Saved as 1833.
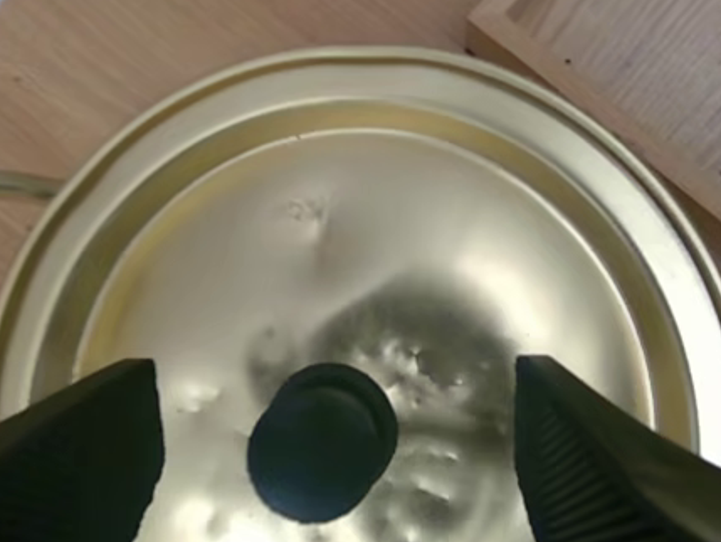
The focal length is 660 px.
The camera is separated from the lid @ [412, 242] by 148 millimeters.
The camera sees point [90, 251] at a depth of 160 millimeters.
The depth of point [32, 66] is 246 millimeters.
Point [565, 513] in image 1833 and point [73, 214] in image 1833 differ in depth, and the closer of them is point [565, 513] in image 1833.
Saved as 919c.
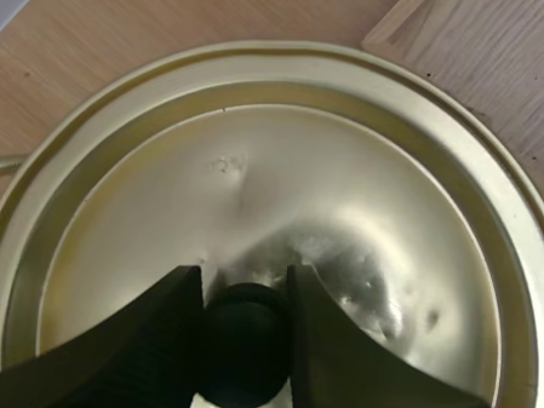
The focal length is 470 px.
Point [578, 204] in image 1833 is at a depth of 142 millimeters.
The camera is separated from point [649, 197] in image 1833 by 137 millimeters.
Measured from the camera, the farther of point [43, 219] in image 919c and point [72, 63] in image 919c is point [72, 63] in image 919c.
